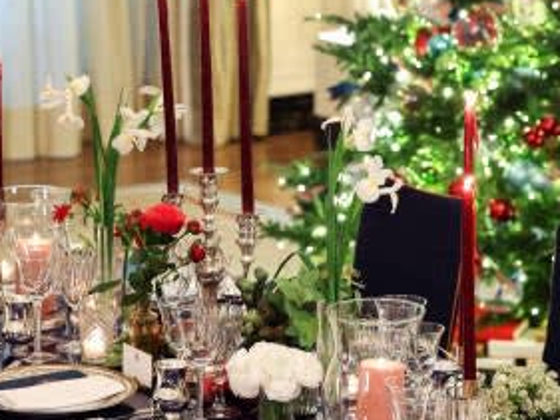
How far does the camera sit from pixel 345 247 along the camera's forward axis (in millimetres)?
3545

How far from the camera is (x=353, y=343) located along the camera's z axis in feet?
10.1

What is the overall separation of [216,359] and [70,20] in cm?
588

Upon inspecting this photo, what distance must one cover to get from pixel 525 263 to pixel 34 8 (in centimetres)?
391

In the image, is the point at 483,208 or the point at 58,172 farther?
the point at 58,172

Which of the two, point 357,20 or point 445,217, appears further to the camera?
point 357,20

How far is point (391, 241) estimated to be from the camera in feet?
14.5

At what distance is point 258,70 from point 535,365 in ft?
21.3

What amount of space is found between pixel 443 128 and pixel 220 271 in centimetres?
223

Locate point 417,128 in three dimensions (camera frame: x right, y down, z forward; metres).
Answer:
(0.40, -0.23, 5.84)

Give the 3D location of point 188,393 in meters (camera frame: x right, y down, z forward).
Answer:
(-0.15, 0.30, 3.36)

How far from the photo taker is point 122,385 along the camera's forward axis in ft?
11.5

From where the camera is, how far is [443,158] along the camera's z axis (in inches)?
231

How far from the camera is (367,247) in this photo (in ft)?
14.7

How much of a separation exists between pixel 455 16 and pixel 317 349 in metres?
2.58

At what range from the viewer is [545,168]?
5692mm

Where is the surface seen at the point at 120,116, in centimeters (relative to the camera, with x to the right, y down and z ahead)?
(-30, -18, 387)

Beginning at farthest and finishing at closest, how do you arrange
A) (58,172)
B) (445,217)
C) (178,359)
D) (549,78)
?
(58,172) → (549,78) → (445,217) → (178,359)

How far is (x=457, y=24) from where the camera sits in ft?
18.3

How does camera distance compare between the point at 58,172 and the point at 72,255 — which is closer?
the point at 72,255

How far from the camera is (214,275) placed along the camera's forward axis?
12.0 ft

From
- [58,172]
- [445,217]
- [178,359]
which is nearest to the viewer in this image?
[178,359]

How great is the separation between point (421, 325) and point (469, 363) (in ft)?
0.98
